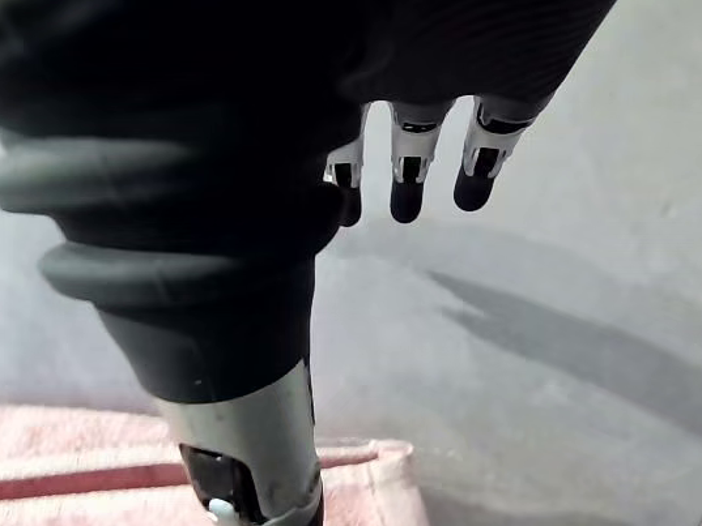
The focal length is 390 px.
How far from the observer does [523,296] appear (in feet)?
0.73

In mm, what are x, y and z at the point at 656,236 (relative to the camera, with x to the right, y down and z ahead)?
(187, -16, 244)

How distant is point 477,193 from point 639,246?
15.1 centimetres

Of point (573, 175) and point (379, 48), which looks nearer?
point (379, 48)

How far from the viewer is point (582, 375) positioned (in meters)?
0.23

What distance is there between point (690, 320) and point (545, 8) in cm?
27.6

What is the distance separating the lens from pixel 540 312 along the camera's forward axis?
0.743 ft

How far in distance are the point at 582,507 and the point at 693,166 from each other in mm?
223

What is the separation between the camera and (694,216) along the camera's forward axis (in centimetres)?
25.0

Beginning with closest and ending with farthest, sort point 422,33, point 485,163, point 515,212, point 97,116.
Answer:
point 97,116
point 422,33
point 485,163
point 515,212

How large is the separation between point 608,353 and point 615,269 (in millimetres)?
51

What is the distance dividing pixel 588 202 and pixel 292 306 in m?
0.23

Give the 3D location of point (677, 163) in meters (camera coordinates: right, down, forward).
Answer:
(0.200, -0.060, 0.246)

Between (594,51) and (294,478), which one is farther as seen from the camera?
(594,51)

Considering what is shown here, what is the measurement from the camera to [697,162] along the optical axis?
25.0 centimetres

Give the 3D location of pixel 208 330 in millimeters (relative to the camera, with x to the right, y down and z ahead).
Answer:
(-20, 10, 55)

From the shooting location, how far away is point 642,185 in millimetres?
241

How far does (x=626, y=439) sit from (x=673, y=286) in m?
0.10

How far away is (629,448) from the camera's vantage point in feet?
0.80

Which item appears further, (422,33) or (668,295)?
(668,295)

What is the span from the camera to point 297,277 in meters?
0.06

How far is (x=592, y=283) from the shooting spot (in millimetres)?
234

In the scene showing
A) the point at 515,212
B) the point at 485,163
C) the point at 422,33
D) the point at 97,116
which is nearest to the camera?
the point at 97,116
